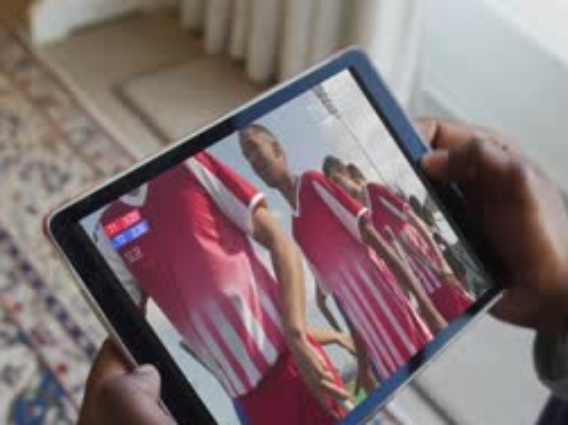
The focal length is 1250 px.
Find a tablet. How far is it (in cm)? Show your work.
Position in the image: (281, 267)
Endpoints: (132, 362), (422, 177)
Size in pixels = sqrt((422 - 132)^2 + (362 - 177)^2) = 344 px
Actual size ≈ 19.4 cm
Depth = focal length * actual size / size in pixels = 1250 * 19.4 / 344 = 70.5 cm
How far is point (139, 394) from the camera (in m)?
0.63
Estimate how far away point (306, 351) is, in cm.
70.3
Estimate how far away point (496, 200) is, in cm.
77.9
